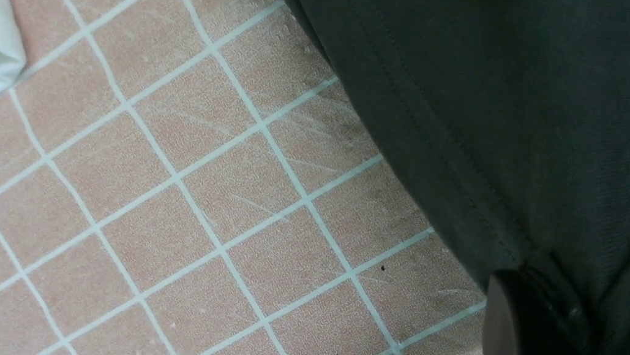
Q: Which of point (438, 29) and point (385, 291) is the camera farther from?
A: Point (385, 291) sits farther back.
